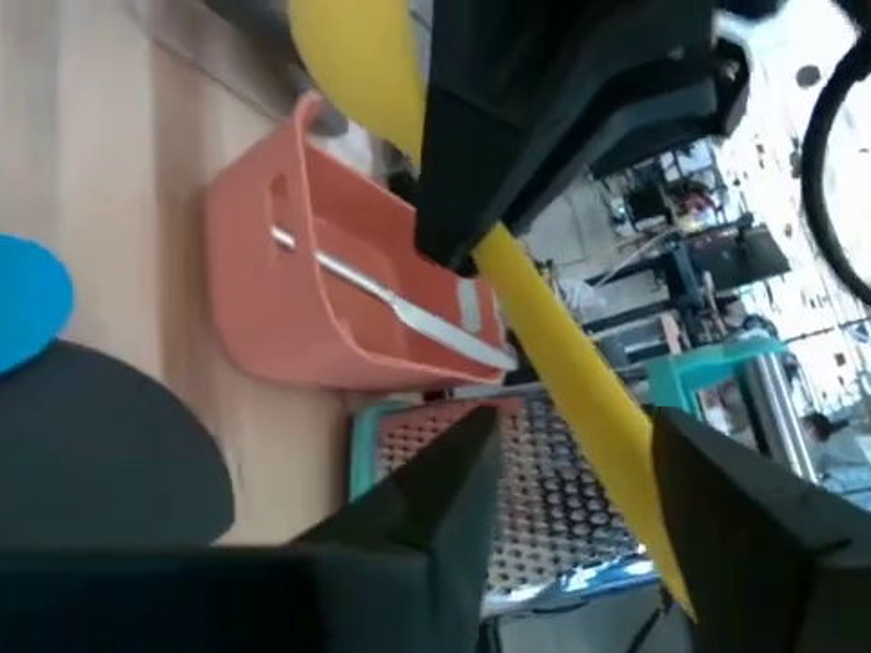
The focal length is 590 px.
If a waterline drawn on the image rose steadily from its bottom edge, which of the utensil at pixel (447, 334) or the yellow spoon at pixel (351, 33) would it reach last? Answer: the yellow spoon
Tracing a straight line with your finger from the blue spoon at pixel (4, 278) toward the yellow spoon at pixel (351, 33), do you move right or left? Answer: right
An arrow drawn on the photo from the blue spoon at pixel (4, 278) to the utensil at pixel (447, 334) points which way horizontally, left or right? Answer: right
